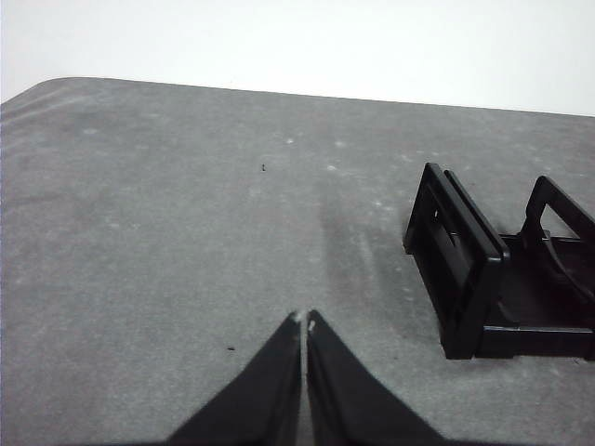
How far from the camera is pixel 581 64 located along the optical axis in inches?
27.17

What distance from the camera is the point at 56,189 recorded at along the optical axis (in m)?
0.395

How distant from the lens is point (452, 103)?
0.724 m

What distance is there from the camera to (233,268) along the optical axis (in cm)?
32.1

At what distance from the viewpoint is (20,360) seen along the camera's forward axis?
0.239 metres

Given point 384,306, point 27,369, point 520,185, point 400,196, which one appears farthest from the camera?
point 520,185

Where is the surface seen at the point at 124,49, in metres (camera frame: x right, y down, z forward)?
(-0.284, -0.274, 0.667)

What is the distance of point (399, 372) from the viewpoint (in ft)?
0.831

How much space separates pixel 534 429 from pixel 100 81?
28.25 inches

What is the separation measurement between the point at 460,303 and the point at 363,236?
0.427 feet

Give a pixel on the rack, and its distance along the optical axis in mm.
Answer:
[483,280], 231 mm

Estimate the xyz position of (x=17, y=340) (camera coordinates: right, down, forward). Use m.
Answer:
(-0.170, 0.069, 0.250)

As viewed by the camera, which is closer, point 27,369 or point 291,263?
point 27,369

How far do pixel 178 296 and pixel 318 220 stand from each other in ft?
0.484

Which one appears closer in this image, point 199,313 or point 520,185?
point 199,313

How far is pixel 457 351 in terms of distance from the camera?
0.264m

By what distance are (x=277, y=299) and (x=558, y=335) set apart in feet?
0.592

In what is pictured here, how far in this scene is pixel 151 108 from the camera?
0.596 metres
